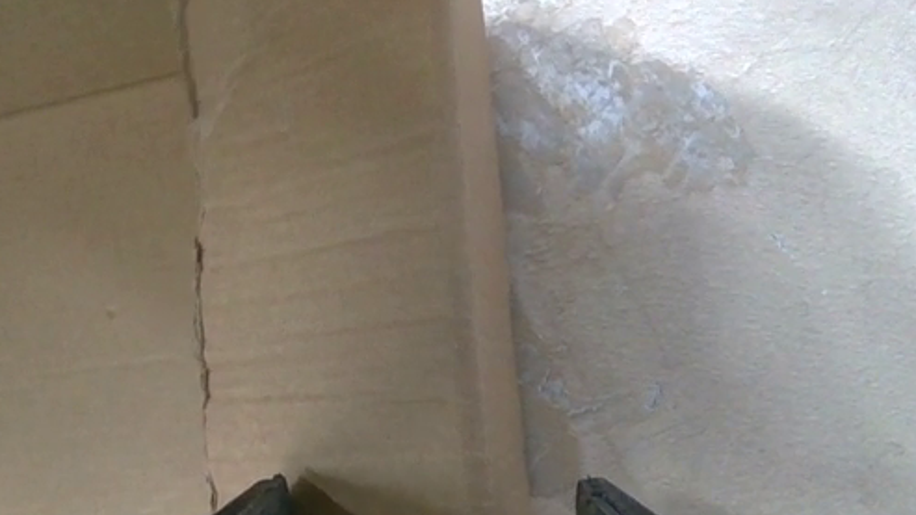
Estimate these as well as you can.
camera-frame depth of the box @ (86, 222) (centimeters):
23.7
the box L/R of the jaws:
left
